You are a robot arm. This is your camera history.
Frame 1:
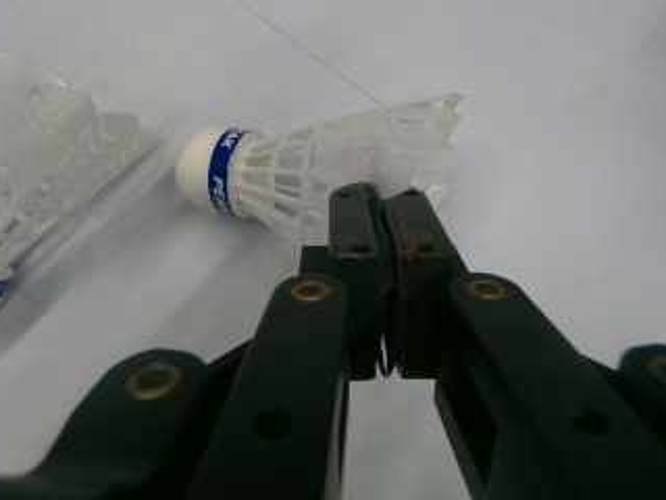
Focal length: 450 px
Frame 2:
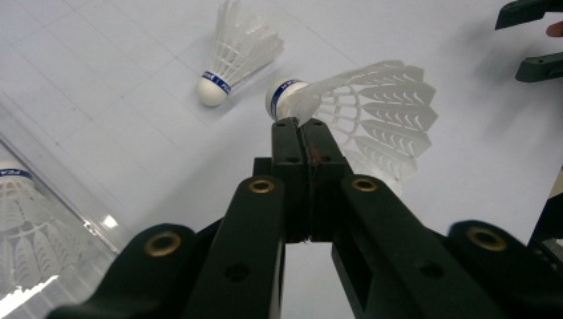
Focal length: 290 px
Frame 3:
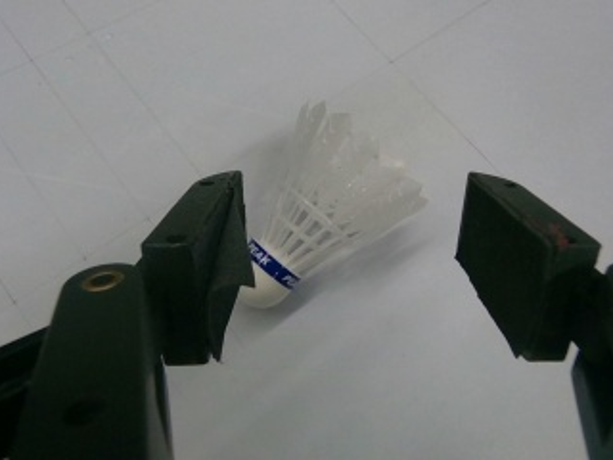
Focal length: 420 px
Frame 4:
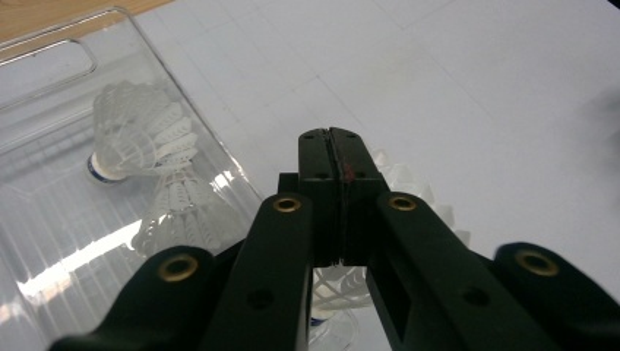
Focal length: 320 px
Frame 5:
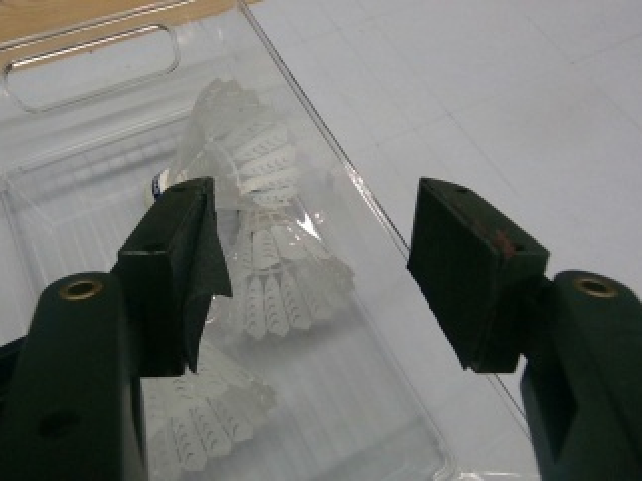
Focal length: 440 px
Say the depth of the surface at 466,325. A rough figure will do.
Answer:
I'd estimate 9 centimeters.
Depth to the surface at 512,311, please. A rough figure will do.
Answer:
About 8 centimeters from the camera.
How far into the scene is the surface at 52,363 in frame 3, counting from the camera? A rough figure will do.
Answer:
6 centimeters from the camera.
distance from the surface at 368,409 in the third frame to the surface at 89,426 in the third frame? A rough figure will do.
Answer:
roughly 14 centimeters
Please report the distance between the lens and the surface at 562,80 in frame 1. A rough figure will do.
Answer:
About 17 centimeters.
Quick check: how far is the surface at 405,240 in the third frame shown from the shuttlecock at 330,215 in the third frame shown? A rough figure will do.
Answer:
Around 6 centimeters.
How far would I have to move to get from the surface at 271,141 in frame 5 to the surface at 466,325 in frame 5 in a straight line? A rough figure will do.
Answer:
My estimate is 16 centimeters.
